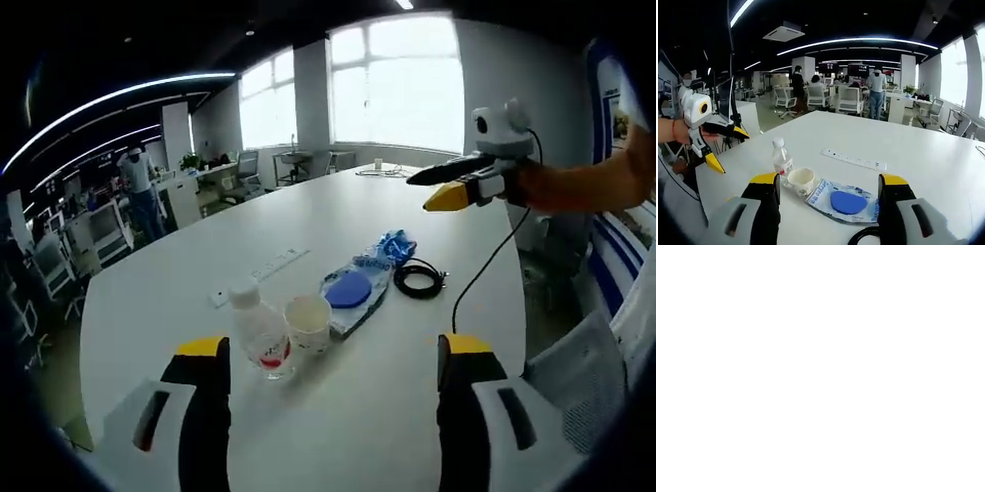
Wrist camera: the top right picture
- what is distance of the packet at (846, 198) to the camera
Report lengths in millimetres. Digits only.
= 285
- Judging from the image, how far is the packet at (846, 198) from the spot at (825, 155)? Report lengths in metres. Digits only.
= 0.248
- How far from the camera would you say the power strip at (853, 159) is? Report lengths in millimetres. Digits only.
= 476
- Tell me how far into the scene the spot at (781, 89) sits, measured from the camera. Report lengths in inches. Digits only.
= 119.6
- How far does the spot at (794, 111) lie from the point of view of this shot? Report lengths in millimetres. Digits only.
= 3610
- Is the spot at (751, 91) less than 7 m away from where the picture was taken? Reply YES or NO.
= YES
